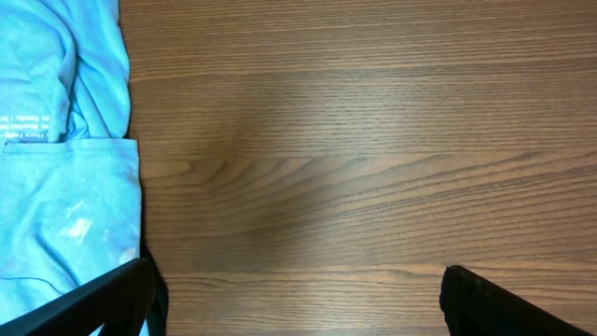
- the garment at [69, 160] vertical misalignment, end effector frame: 48 mm down.
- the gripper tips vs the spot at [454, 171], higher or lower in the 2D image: Lower.
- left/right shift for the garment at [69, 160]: 223 mm to the left.
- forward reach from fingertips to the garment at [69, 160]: 193 mm.
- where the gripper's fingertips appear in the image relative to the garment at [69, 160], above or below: Below.
